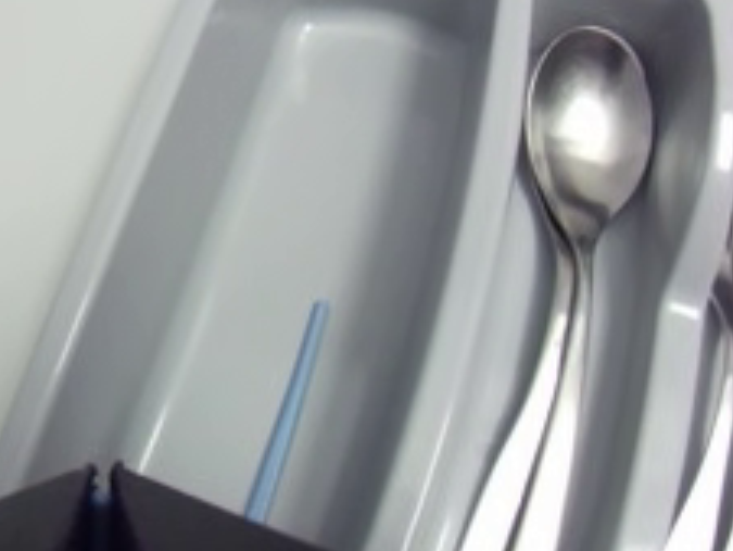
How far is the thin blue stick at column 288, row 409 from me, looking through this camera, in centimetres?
20.0 cm

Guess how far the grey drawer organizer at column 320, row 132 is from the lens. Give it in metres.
0.236 m

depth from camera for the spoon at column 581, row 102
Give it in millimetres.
215 mm

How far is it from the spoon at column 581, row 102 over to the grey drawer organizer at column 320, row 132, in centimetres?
8.4 cm

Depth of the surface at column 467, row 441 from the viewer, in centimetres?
19.7 cm

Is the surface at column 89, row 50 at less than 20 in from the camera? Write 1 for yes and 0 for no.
1

